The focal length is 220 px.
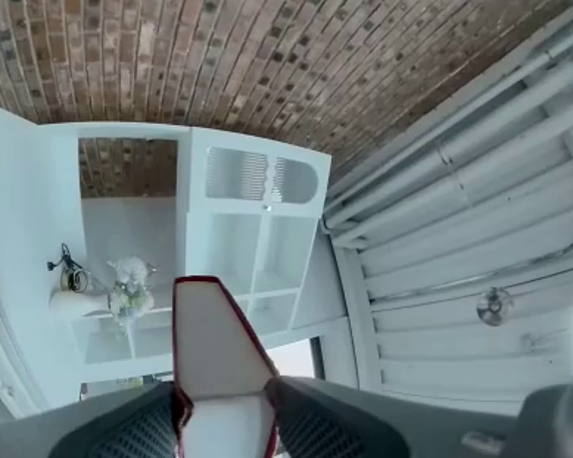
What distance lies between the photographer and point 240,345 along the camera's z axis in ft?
0.388

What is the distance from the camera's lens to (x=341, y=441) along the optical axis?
0.062 meters

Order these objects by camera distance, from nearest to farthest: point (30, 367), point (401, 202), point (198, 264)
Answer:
1. point (30, 367)
2. point (198, 264)
3. point (401, 202)

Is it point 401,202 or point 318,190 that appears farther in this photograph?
point 401,202

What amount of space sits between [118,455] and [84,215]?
155.6 centimetres

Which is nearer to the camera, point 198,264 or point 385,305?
point 198,264

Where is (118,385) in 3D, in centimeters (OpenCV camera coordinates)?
(-112.7, 109.2, 100.6)

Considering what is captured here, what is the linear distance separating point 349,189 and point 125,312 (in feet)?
5.950

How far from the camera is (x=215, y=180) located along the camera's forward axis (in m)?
0.812

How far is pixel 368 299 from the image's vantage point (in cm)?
206.5

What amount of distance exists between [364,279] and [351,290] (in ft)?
0.734

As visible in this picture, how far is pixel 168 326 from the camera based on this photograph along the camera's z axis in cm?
102.4

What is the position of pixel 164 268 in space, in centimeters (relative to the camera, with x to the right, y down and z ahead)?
(-75.9, 23.5, 123.6)

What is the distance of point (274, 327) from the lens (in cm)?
128.9

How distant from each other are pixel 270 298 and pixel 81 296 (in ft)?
3.563

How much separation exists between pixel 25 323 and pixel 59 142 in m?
0.718

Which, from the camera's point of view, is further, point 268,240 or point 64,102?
point 268,240

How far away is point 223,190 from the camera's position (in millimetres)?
838

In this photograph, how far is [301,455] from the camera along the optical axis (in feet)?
0.255

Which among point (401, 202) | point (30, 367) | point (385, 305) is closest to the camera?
point (30, 367)

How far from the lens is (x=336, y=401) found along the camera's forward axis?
0.078 metres

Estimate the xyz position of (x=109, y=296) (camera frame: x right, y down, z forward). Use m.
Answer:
(-0.569, 0.208, 0.549)

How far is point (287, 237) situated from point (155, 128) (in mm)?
876
